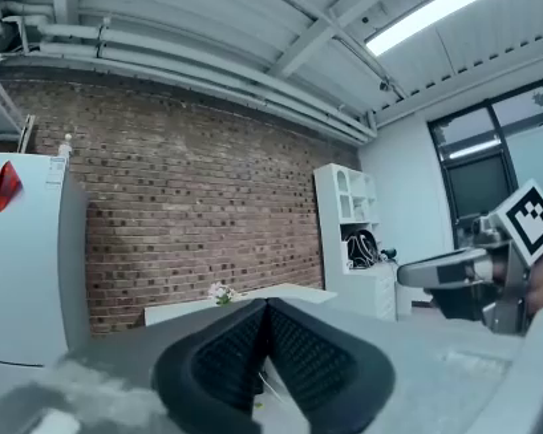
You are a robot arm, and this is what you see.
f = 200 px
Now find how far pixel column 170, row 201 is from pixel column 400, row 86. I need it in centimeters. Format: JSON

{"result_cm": 295.8}

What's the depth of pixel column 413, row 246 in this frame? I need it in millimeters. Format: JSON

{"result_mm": 2390}

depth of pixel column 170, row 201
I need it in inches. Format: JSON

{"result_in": 52.4}

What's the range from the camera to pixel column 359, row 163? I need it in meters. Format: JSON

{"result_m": 2.976}

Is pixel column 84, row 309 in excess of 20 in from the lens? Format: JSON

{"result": true}

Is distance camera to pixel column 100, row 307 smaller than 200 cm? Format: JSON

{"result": true}

